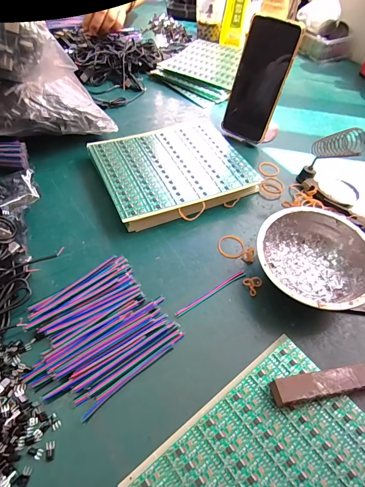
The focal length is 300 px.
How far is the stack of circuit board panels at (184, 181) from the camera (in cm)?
44.2
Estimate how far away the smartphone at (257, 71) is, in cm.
47.9
